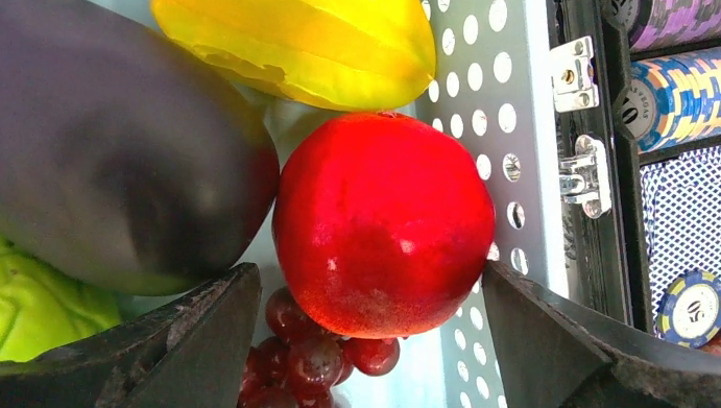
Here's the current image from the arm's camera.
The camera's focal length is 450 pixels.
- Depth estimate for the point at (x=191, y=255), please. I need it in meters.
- Approx. 0.119 m
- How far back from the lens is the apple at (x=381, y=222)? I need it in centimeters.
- Approx. 12.1 cm
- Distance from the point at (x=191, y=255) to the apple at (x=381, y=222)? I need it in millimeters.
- Approx. 51 mm
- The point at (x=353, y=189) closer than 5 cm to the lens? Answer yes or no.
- No
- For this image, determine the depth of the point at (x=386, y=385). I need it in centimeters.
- Approx. 20.9 cm
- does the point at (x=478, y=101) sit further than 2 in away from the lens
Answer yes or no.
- Yes
